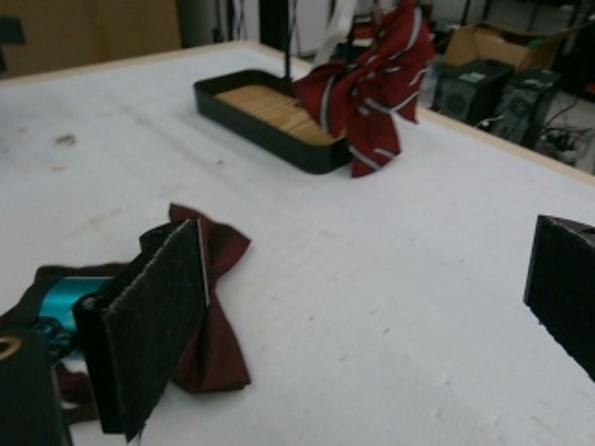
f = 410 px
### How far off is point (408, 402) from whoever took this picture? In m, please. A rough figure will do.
Approximately 0.20 metres.

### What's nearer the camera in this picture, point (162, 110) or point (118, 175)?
Point (118, 175) is closest.

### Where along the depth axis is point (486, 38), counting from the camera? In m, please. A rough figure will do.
Maybe 2.24 metres.

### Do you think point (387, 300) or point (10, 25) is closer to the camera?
Point (387, 300), I think.

